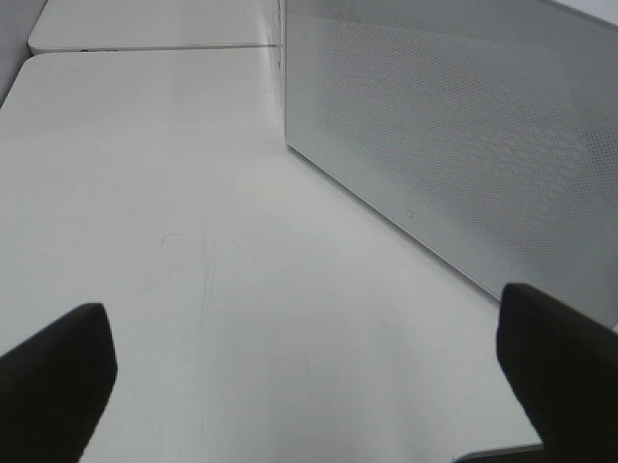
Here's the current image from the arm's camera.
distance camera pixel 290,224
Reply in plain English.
The range from the camera to pixel 290,224 is 48.3 centimeters.
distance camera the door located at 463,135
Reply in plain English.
The range from the camera to the door located at 463,135 is 35.4 centimeters.
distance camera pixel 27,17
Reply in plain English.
The range from the camera to pixel 27,17 is 69.5 centimeters.
